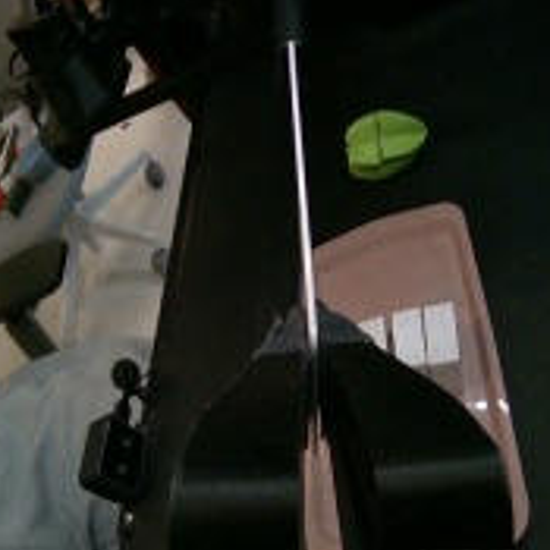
What depth would a depth sensor at the camera report for the surface at [309, 111]?

About 553 mm.

what's the real distance the surface at [529, 20] to the surface at [309, 111]

About 233 mm.

Depth to the surface at [315, 187], please.

About 493 mm.

Please report the distance between the lens and the surface at [529, 20].

About 479 mm.

What's the distance from my viewpoint to the surface at [463, 268]?

About 378 mm.

what depth is the surface at [256, 388] at

About 98 mm.

Straight-line distance, the surface at [256, 388] to the surface at [315, 187]?

About 405 mm.

